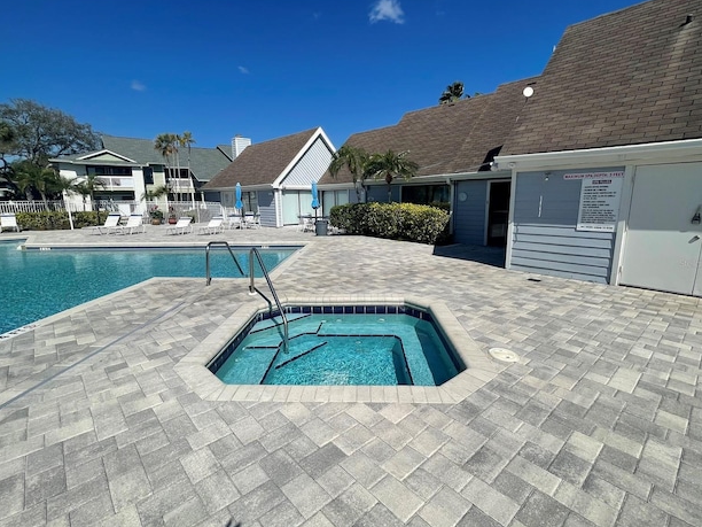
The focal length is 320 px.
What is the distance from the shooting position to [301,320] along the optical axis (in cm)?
583

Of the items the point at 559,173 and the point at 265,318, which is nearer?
the point at 265,318

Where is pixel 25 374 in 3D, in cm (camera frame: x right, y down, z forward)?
(-354, 121, 355)

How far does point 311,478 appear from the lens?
216 centimetres

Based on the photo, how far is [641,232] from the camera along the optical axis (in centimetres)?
613

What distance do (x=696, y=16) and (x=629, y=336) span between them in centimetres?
761

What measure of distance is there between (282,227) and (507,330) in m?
16.9

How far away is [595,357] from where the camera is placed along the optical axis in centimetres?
369

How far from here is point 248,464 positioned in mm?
2283

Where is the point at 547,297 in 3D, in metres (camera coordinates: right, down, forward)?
(3.63, 0.63, 5.83)

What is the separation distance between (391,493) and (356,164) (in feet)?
44.7

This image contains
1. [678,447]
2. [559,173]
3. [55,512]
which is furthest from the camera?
[559,173]

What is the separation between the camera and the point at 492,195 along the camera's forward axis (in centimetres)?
1128

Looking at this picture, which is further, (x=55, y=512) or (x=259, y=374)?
(x=259, y=374)

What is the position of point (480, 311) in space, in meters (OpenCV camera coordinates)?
(2.12, 0.78, 5.20)

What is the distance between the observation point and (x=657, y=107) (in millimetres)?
5952

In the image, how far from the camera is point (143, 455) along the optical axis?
2.39 meters

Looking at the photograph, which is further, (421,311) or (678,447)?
(421,311)

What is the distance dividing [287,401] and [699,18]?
35.4 ft

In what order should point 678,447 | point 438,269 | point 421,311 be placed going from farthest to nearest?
point 438,269
point 421,311
point 678,447

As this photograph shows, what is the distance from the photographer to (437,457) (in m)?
2.30

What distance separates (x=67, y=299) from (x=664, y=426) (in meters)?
10.2

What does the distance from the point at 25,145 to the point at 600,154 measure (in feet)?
173
